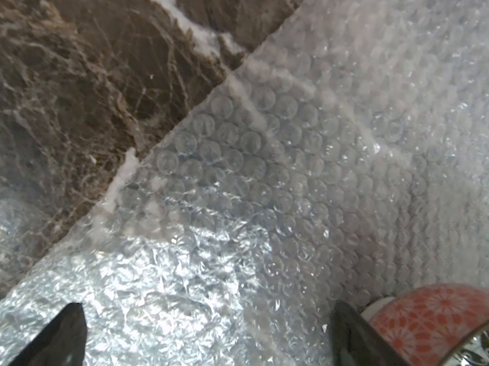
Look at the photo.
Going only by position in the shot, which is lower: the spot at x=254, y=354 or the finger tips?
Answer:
the spot at x=254, y=354
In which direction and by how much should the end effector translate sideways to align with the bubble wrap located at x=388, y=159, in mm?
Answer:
right by 96 millimeters
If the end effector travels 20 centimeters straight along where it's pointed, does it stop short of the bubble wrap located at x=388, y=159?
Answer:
no
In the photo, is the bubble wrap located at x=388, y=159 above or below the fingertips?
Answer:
above
